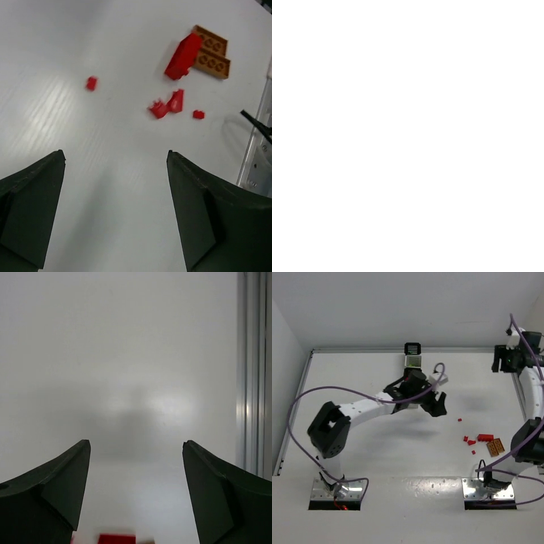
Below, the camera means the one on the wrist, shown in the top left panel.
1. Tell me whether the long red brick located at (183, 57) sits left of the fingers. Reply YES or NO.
NO
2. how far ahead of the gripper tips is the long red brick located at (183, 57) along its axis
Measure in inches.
7.8
